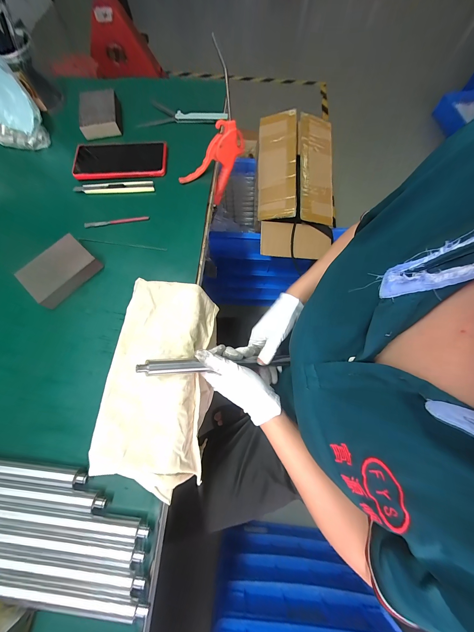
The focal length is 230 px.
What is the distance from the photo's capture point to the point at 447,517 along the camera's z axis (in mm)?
148

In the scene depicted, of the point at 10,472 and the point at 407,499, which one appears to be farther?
the point at 10,472

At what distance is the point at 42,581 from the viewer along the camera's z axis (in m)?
0.227

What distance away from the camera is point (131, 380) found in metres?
0.289

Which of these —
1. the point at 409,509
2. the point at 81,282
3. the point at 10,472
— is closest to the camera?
the point at 409,509

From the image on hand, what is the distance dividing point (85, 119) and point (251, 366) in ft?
1.724

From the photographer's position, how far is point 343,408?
0.678 feet

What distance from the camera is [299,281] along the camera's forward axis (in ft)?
1.284

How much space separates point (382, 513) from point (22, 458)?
1.228 feet

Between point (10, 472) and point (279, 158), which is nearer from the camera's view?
point (10, 472)

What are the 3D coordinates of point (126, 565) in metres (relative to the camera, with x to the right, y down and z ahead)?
(-0.111, 0.249, 0.229)

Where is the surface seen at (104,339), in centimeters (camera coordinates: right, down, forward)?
(-18.3, 3.3, 31.6)

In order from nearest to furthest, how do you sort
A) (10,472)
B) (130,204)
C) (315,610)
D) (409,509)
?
(409,509) → (10,472) → (130,204) → (315,610)

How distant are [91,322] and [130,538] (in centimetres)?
25.3

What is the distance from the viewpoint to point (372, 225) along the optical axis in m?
0.243

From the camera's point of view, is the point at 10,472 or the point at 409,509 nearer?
the point at 409,509

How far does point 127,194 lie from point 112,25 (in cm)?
133.7

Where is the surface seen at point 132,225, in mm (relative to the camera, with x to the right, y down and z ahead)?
(-169, -147, 373)

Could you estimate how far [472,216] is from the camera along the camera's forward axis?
155 millimetres

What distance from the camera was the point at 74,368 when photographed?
0.301m

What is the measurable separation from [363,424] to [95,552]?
0.297 m

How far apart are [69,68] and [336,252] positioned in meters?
1.561

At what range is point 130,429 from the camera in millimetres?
270
